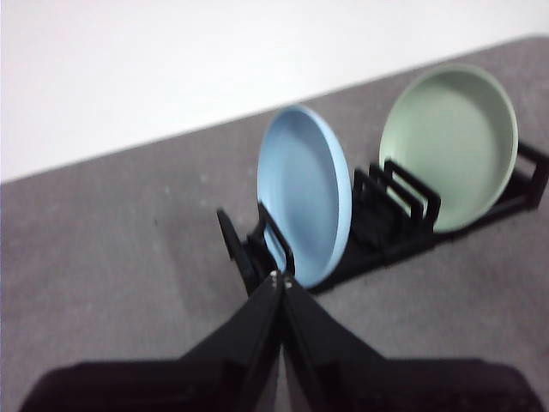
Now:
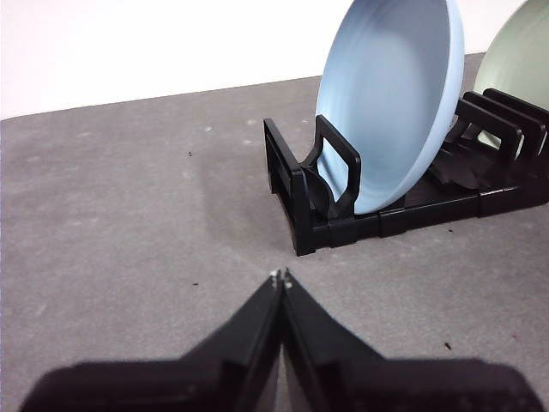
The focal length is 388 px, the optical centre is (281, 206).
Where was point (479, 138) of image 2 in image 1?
[387, 193]
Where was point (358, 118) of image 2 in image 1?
[291, 198]
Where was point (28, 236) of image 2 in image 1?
[37, 330]
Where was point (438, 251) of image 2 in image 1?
[357, 303]
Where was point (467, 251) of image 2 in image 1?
[377, 301]
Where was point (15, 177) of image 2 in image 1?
[4, 266]
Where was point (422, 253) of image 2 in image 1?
[346, 307]
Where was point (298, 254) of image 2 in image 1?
hidden
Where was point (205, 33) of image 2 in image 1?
[149, 91]
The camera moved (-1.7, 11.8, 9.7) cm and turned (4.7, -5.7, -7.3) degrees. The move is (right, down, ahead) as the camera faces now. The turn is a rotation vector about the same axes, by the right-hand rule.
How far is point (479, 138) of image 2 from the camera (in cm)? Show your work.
Match in image 1: (387, 193)
Lens distortion: small
Corrected for the turn = (387, 193) rotated by (-4.7, 5.7, 7.3) degrees = (429, 241)
Shift in y = 241 - 138 = 103 px
Pixels from centre = 241 - 206 = 35 px
Depth = (focal length * move down - pixels from centre * move ahead) / shift = (388 * 11.8 - 35 * 9.7) / 103 = (4578.4 - 339.5) / 103 = 4238.9 / 103 = 41.2 cm
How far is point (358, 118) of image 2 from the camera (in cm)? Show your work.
Match in image 1: (291, 198)
Lens distortion: small
Corrected for the turn = (291, 198) rotated by (-4.7, 5.7, 7.3) degrees = (329, 234)
Shift in y = 234 - 118 = 116 px
Pixels from centre = 234 - 206 = 28 px
Depth = (focal length * move down - pixels from centre * move ahead) / shift = (388 * 11.8 - 28 * 9.7) / 116 = (4578.4 - 271.6) / 116 = 4306.8 / 116 = 37.1 cm
